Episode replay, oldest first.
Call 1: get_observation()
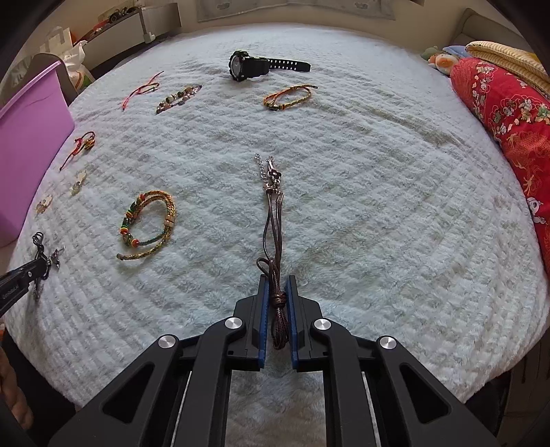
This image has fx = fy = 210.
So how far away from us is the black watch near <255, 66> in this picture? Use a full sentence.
The camera is separated from the black watch near <255, 66> by 23.7 centimetres.
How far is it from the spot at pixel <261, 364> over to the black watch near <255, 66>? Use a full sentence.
Between the spot at pixel <261, 364> and the black watch near <255, 66>, the distance is 34.2 centimetres.
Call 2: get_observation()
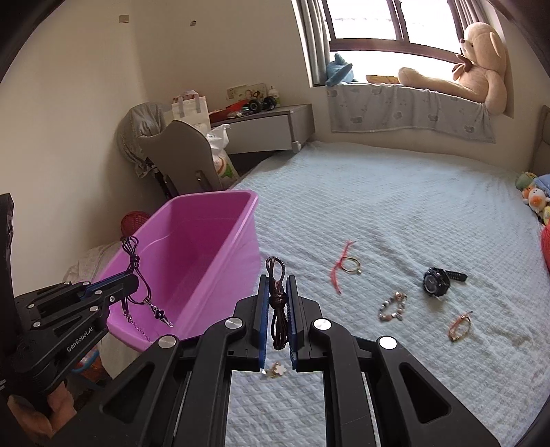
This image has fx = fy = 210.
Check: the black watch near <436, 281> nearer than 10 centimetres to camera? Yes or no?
No
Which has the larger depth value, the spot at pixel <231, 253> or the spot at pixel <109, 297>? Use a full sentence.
Of the spot at pixel <231, 253> and the spot at pixel <109, 297>, the camera is farther from the spot at pixel <231, 253>.
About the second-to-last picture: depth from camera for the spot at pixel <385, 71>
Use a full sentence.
The camera sees the spot at pixel <385, 71> at a depth of 33.7 centimetres.
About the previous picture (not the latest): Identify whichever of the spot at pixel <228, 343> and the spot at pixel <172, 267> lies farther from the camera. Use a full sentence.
For the spot at pixel <228, 343> versus the spot at pixel <172, 267>, the deeper object is the spot at pixel <172, 267>.
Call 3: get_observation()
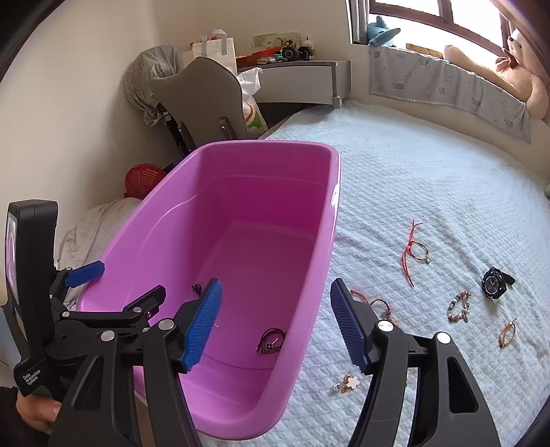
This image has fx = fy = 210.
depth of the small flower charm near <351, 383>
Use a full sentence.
The small flower charm near <351, 383> appears at a camera distance of 23.2 centimetres.
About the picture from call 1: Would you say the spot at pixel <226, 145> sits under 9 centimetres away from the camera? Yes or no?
No
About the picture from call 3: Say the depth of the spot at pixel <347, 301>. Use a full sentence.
The camera sees the spot at pixel <347, 301> at a depth of 9.7 centimetres.
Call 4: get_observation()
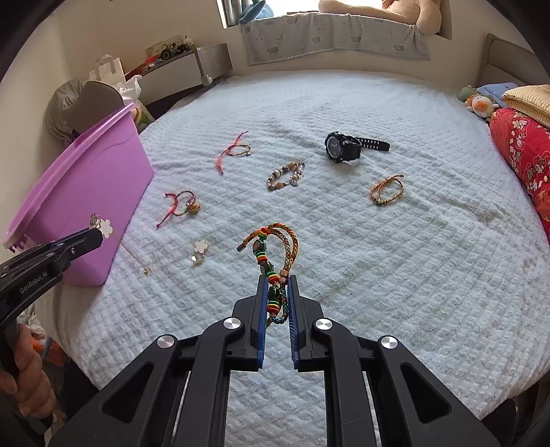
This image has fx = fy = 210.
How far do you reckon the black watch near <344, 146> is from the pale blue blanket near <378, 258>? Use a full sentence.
The real-world distance between the black watch near <344, 146> and the pale blue blanket near <378, 258> is approximately 19.7 centimetres.
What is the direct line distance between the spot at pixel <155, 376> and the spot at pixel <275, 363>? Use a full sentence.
The real-world distance between the spot at pixel <155, 376> and the spot at pixel <275, 363> is approximately 15.8 centimetres.
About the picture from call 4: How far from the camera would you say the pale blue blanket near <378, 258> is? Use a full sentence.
The range from the camera to the pale blue blanket near <378, 258> is 22.8 centimetres.
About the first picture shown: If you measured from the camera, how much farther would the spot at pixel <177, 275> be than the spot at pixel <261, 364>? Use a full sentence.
Relative to the spot at pixel <261, 364>, the spot at pixel <177, 275> is further back by 6.0 centimetres.
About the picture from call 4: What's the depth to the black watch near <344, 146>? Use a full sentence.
The scene depth at the black watch near <344, 146> is 31.9 centimetres.
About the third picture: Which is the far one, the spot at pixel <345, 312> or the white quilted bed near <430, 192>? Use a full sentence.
Seen from the camera, of the spot at pixel <345, 312> and the white quilted bed near <430, 192> the further one is the white quilted bed near <430, 192>.
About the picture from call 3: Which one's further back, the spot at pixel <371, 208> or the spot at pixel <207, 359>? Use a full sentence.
Of the spot at pixel <371, 208> and the spot at pixel <207, 359>, the camera is farther from the spot at pixel <371, 208>.
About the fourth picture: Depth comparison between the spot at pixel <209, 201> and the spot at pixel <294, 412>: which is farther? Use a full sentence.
Of the spot at pixel <209, 201> and the spot at pixel <294, 412>, the one sitting further away is the spot at pixel <209, 201>.
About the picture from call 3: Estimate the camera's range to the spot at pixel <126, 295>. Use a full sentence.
The spot at pixel <126, 295> appears at a camera distance of 22.5 centimetres.
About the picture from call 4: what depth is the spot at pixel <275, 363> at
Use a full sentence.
The distance from the camera to the spot at pixel <275, 363> comes out to 17.7 centimetres.
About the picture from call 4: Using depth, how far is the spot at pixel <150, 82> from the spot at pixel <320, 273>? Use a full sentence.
The distance from the spot at pixel <150, 82> to the spot at pixel <320, 273> is 122.4 centimetres.
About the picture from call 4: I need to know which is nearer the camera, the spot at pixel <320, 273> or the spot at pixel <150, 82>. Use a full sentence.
Of the spot at pixel <320, 273> and the spot at pixel <150, 82>, the camera is closer to the spot at pixel <320, 273>.
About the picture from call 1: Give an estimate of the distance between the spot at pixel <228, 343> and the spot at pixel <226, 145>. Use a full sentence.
The real-world distance between the spot at pixel <228, 343> and the spot at pixel <226, 145> is approximately 17.1 centimetres.
